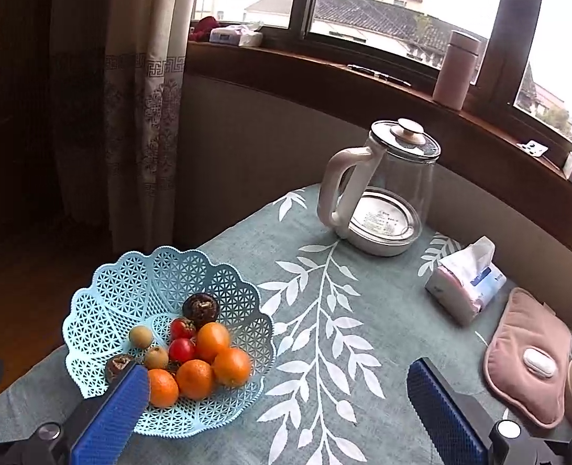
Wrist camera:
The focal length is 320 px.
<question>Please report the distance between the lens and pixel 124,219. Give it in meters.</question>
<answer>I'd say 1.209 m.</answer>
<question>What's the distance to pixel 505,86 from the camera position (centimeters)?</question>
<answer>Depth: 54.7 cm.</answer>
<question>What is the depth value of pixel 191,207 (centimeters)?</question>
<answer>It's 120.0 cm away.</answer>
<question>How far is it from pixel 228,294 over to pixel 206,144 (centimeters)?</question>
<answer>I get 75.7 cm.</answer>
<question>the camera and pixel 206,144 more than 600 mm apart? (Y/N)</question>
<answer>Y</answer>
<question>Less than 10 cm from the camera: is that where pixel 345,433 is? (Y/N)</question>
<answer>N</answer>
